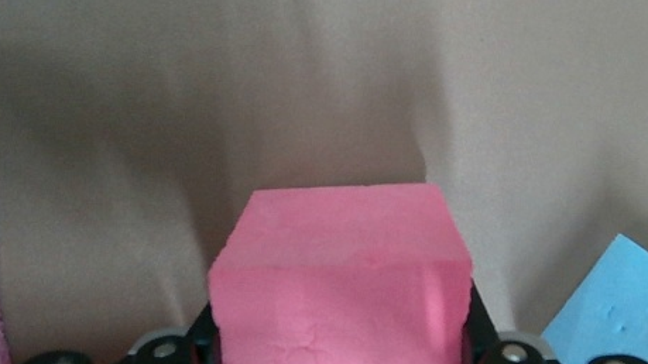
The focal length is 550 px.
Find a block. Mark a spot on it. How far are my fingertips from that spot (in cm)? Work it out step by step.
Where the fingertips would meet: at (349, 319), depth ≈ 16.4 cm
Block: at (340, 284), depth ≈ 12.2 cm
Ahead = object depth − fingertip depth = 12.2 − 16.4 = -4.2 cm
Right of the fingertips ≈ 0.1 cm
Down from the fingertips ≈ -2.4 cm
Distance = √(ahead² + right² + down²) = √((-4.2)² + 0.1² + (-2.4)²) = 4.8 cm
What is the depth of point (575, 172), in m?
0.195
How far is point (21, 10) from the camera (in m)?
0.153
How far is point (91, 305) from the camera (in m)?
0.173
